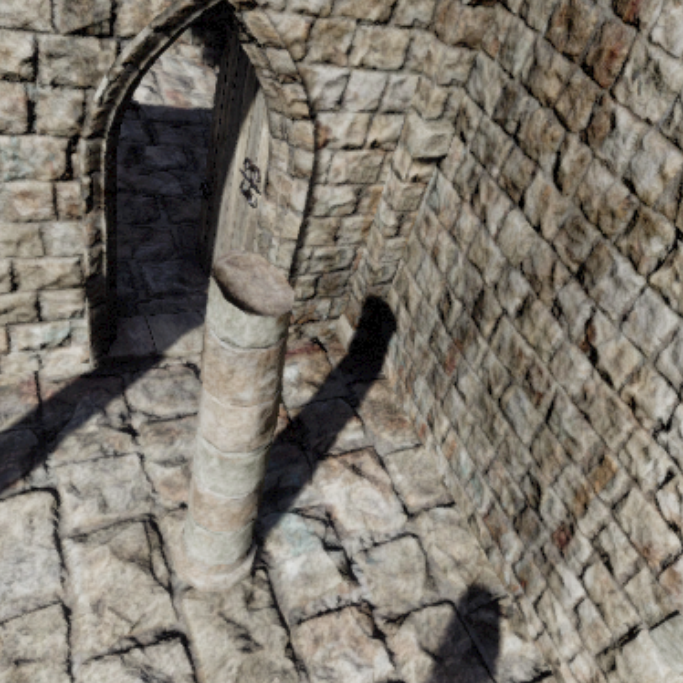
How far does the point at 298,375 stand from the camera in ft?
25.3

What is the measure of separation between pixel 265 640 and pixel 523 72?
5.58 meters

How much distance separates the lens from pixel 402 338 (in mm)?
7365

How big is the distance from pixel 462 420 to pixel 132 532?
3485mm

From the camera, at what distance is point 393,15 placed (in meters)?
5.54

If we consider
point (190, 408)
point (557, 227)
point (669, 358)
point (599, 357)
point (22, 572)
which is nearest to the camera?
point (669, 358)

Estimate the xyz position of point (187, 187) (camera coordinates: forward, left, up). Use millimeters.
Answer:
(10344, 2510, 2573)

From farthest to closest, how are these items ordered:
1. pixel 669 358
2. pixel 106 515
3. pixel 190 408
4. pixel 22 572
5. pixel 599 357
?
pixel 190 408 > pixel 106 515 > pixel 22 572 > pixel 599 357 > pixel 669 358

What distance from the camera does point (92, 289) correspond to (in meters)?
6.50

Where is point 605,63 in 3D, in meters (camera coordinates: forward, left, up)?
(4.32, -2.04, 2.13)

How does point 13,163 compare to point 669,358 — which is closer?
point 669,358

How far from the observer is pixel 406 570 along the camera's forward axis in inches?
236

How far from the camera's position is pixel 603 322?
4428 millimetres

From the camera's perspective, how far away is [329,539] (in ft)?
20.0

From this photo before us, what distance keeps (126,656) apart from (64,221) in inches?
155

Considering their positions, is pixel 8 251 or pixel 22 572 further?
pixel 8 251

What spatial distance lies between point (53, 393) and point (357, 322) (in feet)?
11.7

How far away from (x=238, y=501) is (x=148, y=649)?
161cm

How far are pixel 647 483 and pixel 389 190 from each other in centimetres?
418

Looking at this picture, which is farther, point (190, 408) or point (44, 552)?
point (190, 408)

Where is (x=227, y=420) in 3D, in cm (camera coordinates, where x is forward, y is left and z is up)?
(401, 73, -54)

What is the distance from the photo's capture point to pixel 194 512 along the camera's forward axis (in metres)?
4.85

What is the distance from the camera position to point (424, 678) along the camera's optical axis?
524 centimetres
